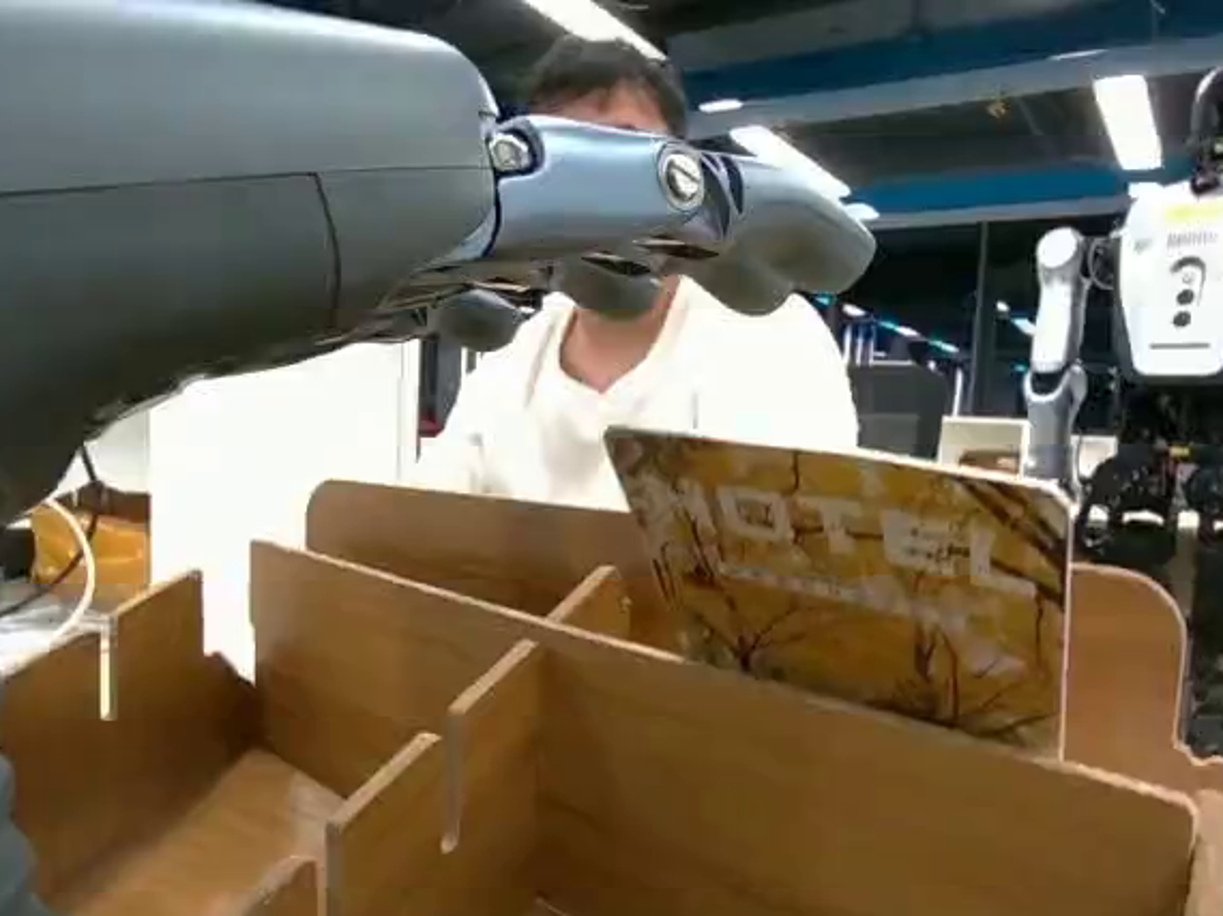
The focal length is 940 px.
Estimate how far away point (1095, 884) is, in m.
0.109
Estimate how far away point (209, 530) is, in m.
0.591
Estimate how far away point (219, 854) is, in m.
0.202
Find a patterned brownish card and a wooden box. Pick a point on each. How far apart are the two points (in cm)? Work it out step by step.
Patterned brownish card: pixel (865, 569), depth ≈ 11.0 cm
Wooden box: pixel (511, 820), depth ≈ 16.4 cm
Difference in the image plane ≈ 6.7 cm
Depth difference = 16.4 − 11.0 = 5.4 cm
Straight-line distance = √(difference in the image plane² + depth difference²) = √(6.7² + 5.4²) = 8.6 cm
